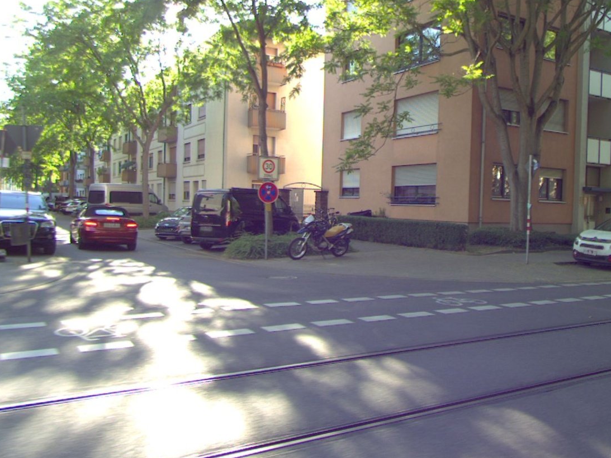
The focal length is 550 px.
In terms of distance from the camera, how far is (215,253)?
17130 millimetres

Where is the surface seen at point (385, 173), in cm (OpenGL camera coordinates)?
(368, 243, -2513)

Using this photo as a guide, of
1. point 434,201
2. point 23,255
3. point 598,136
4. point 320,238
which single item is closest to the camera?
point 23,255

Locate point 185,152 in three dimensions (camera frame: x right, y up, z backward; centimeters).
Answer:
(-906, 555, -4165)

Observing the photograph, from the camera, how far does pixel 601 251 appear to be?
1498cm

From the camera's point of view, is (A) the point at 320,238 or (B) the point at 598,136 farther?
(B) the point at 598,136

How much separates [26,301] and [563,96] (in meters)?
22.8

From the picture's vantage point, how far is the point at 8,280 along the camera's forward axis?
9.78m

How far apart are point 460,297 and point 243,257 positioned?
8068 mm

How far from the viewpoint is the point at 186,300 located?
8.38 metres

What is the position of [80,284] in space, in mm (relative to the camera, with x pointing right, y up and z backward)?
(-3949, -926, -9778)

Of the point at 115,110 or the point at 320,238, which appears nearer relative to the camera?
the point at 320,238

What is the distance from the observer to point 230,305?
800cm

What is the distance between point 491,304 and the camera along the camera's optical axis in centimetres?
850

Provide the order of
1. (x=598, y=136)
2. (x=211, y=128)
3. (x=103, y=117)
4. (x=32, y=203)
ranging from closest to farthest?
1. (x=32, y=203)
2. (x=598, y=136)
3. (x=103, y=117)
4. (x=211, y=128)

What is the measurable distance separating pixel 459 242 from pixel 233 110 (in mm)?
20842

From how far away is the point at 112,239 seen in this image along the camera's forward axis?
17120mm

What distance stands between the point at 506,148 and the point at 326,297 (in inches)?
504

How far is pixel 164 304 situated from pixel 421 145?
17.2 metres

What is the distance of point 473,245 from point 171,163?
30.9 metres

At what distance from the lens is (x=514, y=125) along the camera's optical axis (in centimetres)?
2208

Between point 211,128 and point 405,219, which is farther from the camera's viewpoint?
point 211,128

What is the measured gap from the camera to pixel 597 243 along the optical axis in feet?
49.6
